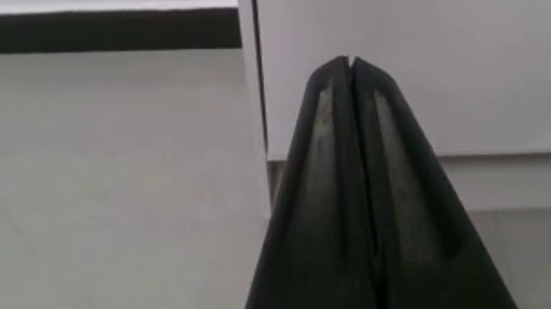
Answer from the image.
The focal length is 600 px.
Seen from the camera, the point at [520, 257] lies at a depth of 0.556 m.
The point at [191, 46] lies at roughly 0.655 m from the camera.
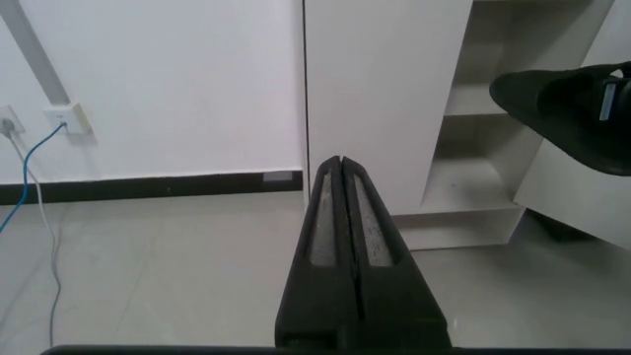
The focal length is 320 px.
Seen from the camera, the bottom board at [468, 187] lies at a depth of 0.653 m.
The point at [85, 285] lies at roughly 0.622 m from the camera.
